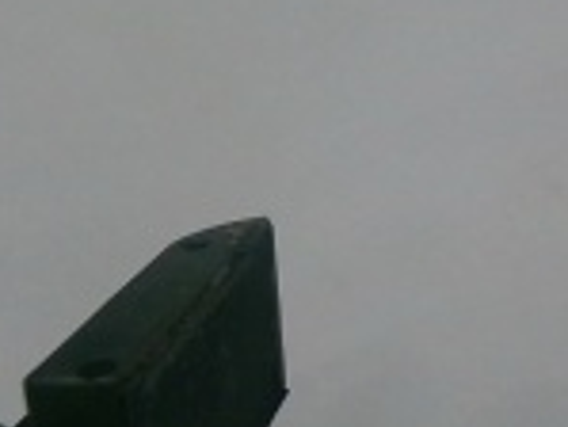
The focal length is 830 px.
Query: Is the surface at [436, 89] less than 49 cm away from where the picture was taken? Reply YES or NO.
Result: YES
Query: Is the surface at [398, 207] less than 40 cm away from where the picture was taken? Reply YES or NO.
Result: YES
Query: Is the surface at [32, 142] less than 10 cm away from where the picture was taken? Reply YES or NO.
Result: NO
Query: Is the surface at [470, 40] less than 40 cm away from where the picture was taken? Reply YES or NO.
Result: YES
Query: Is the surface at [466, 207] less than 13 cm away from where the picture was taken? Reply YES or NO.
Result: NO
Query: Is the surface at [162, 329] less than 20 cm away from where the picture was taken? Reply YES or NO.
Result: YES
